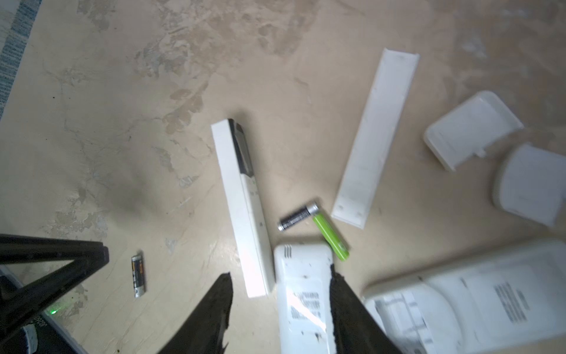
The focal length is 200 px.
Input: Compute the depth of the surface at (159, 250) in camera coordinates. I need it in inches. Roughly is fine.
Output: 9 inches
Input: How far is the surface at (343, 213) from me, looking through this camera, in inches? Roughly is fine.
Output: 7 inches
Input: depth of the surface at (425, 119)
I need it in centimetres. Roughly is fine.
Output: 17 centimetres
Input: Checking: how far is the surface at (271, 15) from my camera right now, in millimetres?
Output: 212 millimetres
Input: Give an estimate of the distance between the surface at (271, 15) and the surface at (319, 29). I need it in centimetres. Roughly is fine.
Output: 5 centimetres
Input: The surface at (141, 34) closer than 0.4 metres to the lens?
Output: yes
